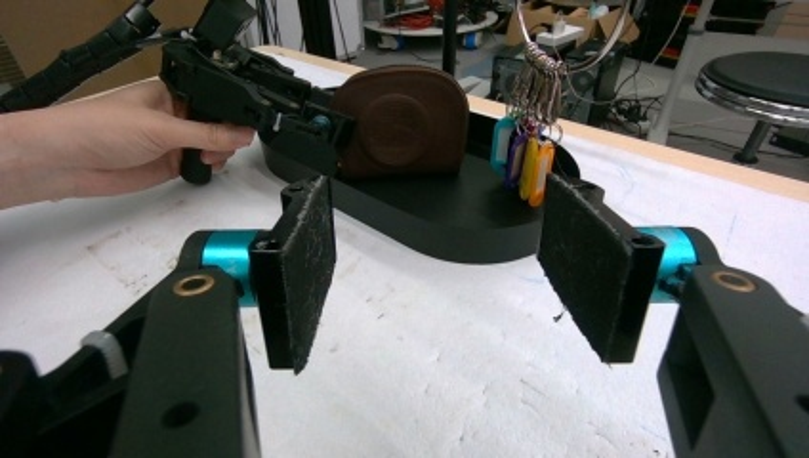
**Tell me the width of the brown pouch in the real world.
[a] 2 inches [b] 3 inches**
[b]

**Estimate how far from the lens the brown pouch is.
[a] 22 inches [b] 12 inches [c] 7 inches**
[b]

